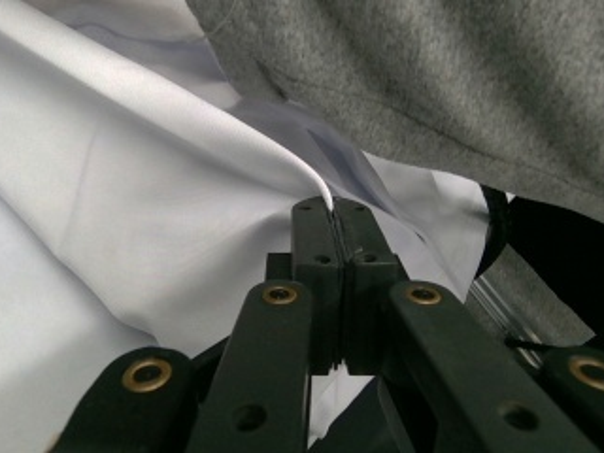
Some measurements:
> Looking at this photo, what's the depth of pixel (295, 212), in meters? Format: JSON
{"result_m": 0.105}
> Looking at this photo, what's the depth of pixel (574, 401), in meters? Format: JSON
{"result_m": 0.053}
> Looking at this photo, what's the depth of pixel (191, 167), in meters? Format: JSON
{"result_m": 0.131}
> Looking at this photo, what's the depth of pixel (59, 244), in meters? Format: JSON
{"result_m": 0.119}
